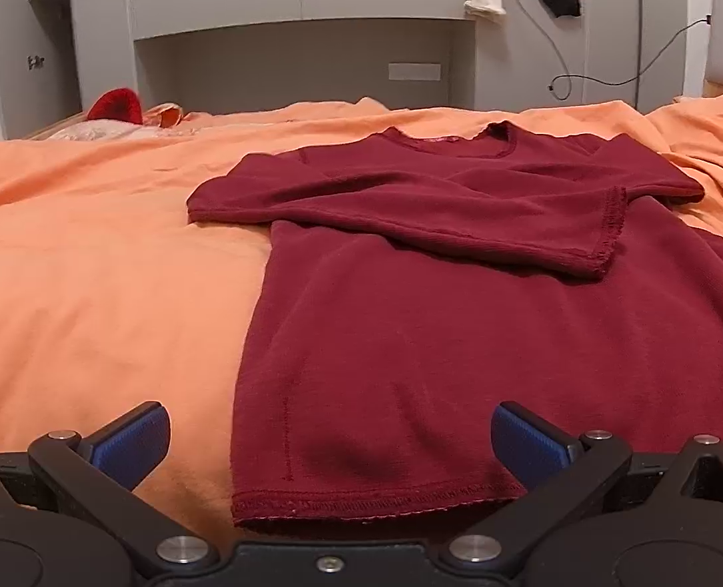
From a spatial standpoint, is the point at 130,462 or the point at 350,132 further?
the point at 350,132

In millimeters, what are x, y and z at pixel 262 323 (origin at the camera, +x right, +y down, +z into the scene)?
(-42, 13, 211)

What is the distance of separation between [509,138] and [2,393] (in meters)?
0.577

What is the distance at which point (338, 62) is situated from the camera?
224.7cm

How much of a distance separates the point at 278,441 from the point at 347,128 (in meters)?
0.596

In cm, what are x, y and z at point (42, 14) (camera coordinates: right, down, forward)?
(-144.6, -128.1, 167.2)

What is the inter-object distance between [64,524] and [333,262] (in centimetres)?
21.1

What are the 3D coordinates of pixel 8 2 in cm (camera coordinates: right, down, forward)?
(-146.3, -122.6, 142.6)

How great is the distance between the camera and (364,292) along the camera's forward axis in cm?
24.9

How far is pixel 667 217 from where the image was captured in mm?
320

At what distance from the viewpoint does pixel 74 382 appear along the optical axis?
0.649 ft

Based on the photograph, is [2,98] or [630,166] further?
[2,98]

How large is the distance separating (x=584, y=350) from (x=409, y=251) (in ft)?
0.429

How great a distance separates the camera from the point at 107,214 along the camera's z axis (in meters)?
0.402

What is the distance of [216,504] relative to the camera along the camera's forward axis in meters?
0.175

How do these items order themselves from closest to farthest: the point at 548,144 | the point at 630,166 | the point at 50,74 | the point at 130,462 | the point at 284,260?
the point at 130,462
the point at 284,260
the point at 630,166
the point at 548,144
the point at 50,74

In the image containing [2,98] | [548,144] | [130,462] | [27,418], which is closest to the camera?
[130,462]

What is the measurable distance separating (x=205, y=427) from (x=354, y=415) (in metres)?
0.063

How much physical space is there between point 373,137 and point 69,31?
2264mm

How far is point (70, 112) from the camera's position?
6.713 feet

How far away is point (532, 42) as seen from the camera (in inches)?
67.73

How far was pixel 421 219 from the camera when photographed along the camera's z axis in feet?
1.126

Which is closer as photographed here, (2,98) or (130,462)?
(130,462)
